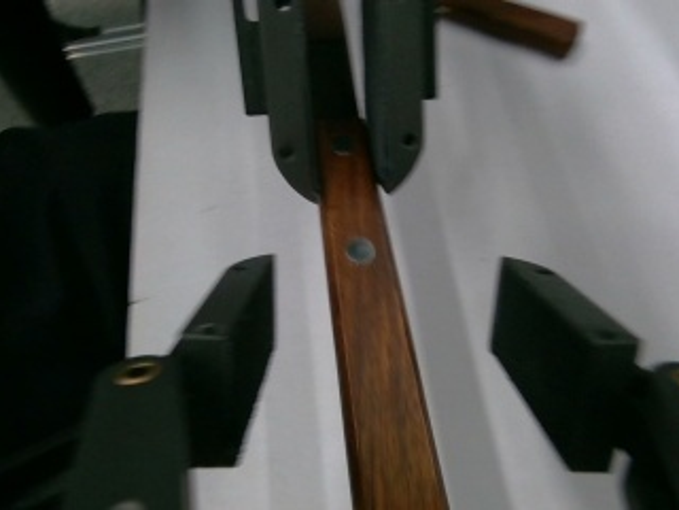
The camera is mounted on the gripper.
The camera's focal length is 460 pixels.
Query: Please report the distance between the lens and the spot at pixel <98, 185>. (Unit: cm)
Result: around 28.3 centimetres
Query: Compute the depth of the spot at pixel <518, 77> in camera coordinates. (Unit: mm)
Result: around 197 millimetres
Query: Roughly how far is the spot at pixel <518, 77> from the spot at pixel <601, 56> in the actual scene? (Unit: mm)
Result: around 37 millimetres
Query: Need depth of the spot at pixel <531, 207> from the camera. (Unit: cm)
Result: around 17.1 centimetres
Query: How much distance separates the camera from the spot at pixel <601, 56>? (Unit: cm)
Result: around 19.7 centimetres
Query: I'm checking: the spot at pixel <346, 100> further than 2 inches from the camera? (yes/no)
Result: yes
